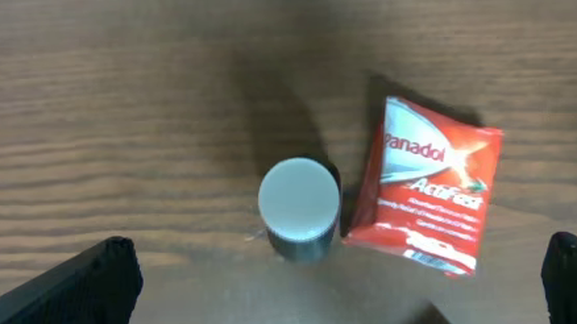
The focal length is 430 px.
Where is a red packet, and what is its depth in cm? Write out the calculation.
Pixel: (420, 215)
Endpoints: (367, 168), (486, 204)
Span in pixels = √((486 - 367)² + (204 - 168)²) = 124 px
True span ≈ 6.8 cm
Depth = focal length · true span / span in pixels = 430 · 6.8 / 124 = 23.6 cm
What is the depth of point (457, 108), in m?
0.280
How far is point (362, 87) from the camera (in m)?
0.283
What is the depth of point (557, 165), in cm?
27.0
